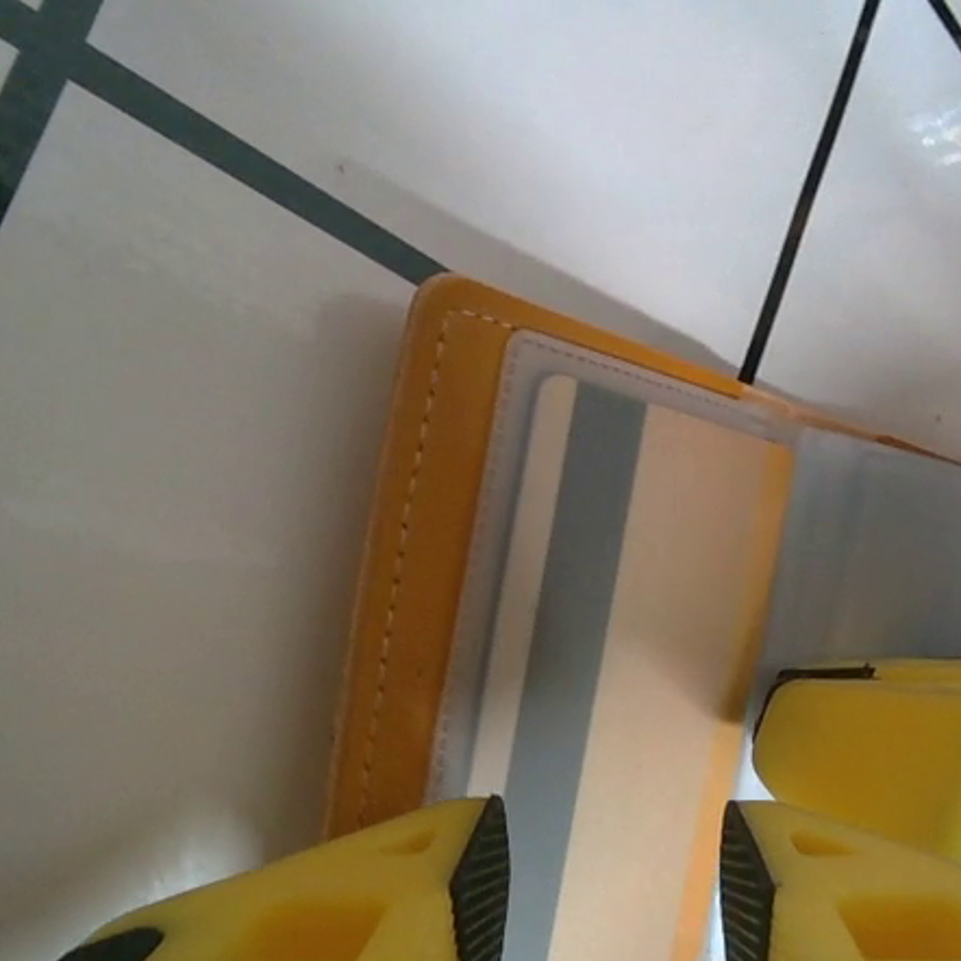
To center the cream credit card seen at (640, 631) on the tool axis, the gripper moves 0.4 centimetres to the right and 0.7 centimetres up.
